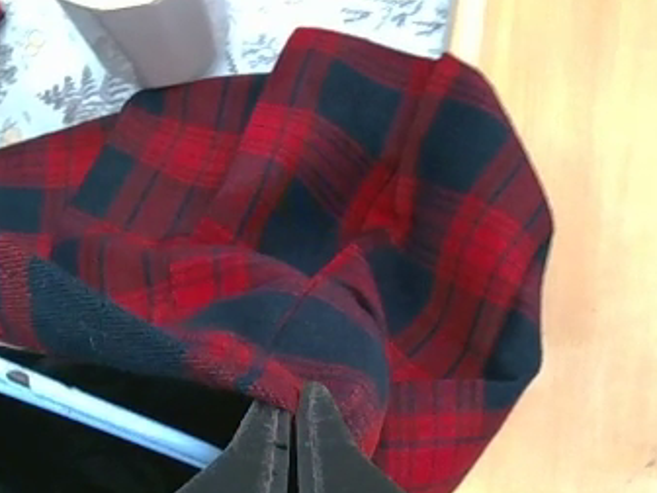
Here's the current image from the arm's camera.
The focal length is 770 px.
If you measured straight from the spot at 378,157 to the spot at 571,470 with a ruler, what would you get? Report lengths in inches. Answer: approx. 7.4 inches
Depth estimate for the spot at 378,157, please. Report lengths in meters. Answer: approx. 0.386 meters
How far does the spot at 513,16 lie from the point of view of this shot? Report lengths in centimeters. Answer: approx. 44.4 centimeters
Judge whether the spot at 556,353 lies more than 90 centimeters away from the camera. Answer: no
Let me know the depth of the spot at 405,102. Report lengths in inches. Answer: approx. 15.4 inches
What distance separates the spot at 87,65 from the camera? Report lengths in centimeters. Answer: approx. 44.4 centimeters
